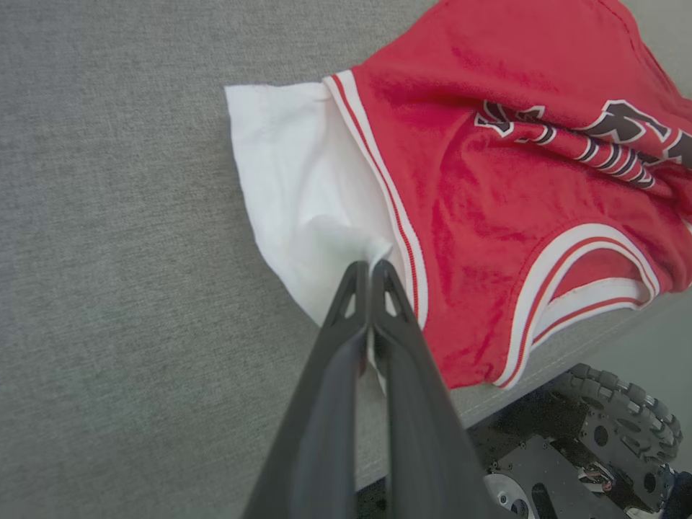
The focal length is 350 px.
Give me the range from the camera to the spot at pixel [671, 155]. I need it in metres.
0.214 metres

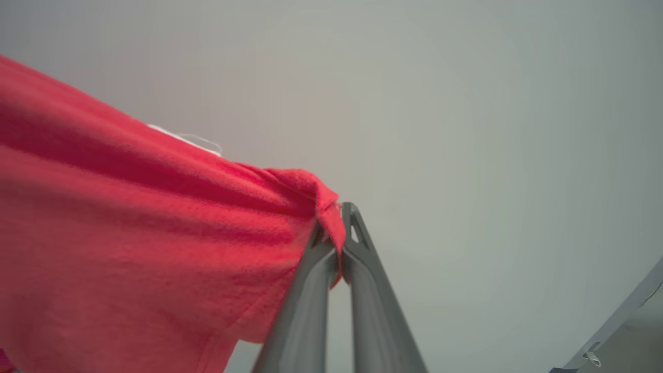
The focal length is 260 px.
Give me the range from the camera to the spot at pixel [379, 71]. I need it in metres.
0.201 metres

